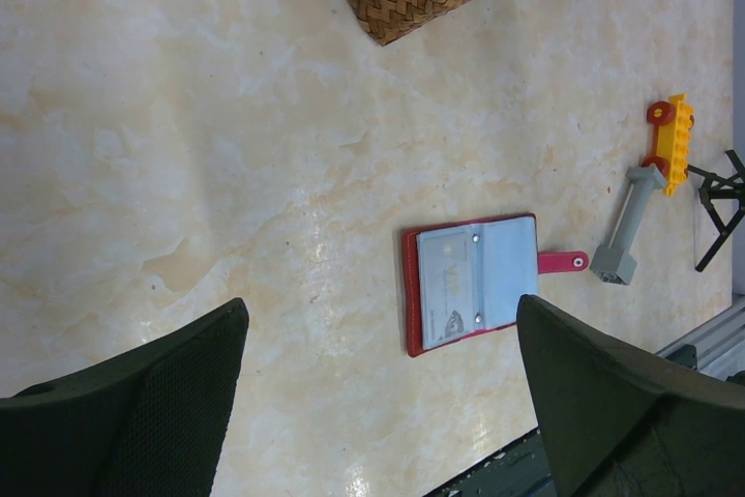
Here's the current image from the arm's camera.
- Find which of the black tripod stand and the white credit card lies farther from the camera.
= black tripod stand
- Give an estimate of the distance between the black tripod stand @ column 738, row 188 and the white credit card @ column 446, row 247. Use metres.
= 0.454
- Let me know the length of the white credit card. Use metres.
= 0.095
